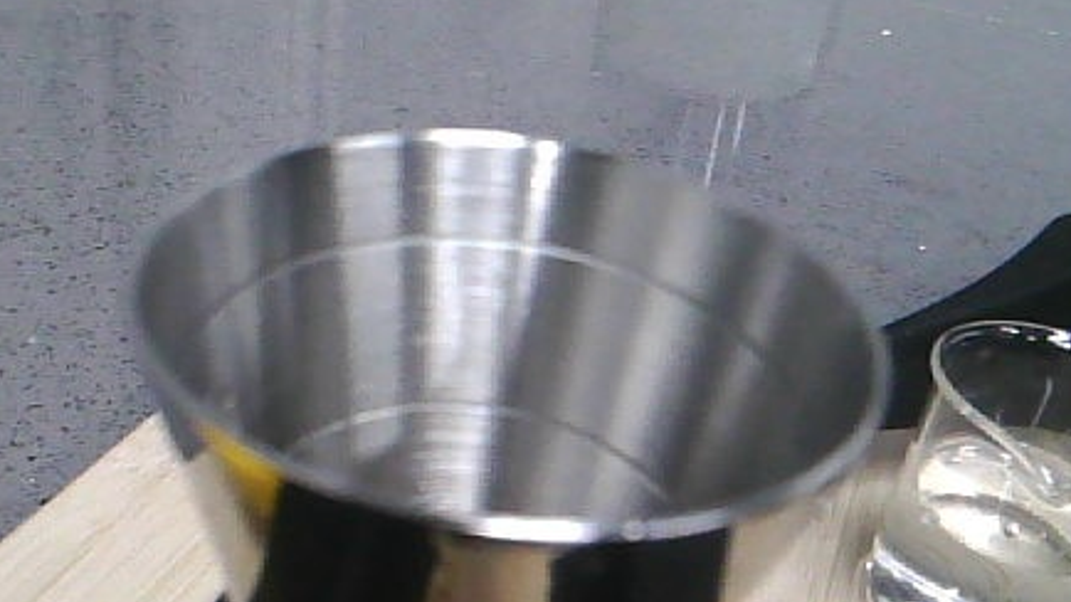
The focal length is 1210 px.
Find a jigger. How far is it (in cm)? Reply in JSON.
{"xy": [492, 373], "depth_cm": 10.1}
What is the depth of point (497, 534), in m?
0.056
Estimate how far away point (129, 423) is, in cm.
32.2
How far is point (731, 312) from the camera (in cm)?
8.8
